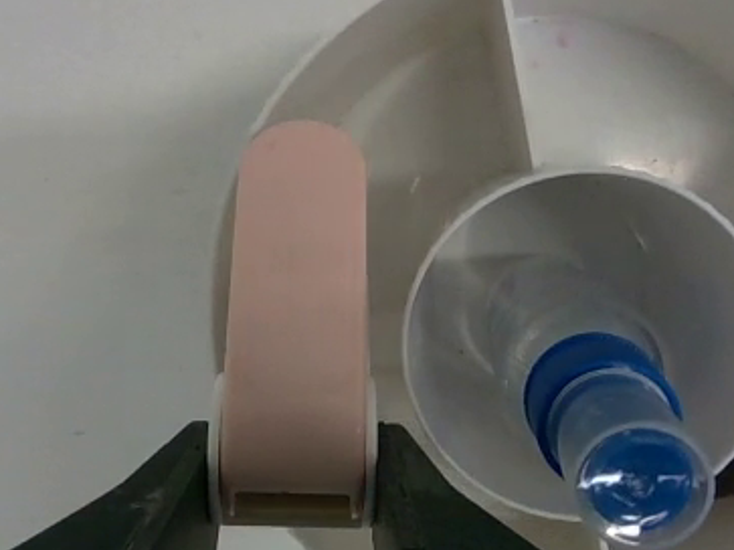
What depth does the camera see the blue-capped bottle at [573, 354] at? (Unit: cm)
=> 12.0 cm
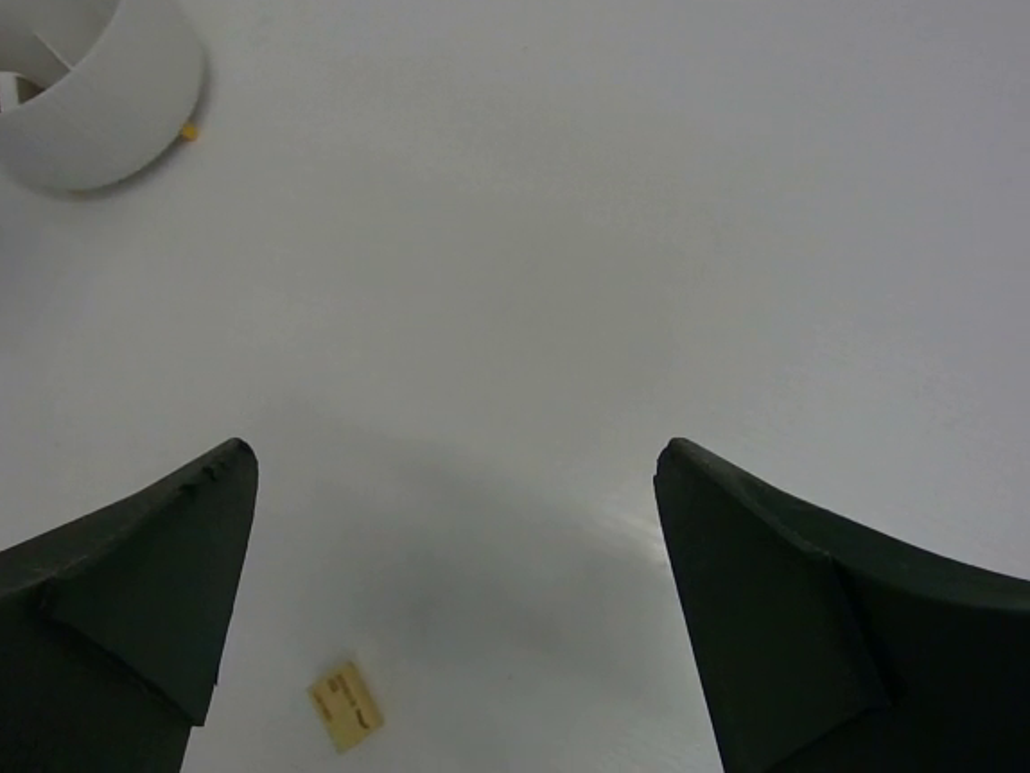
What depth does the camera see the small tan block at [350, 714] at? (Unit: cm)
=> 31.1 cm
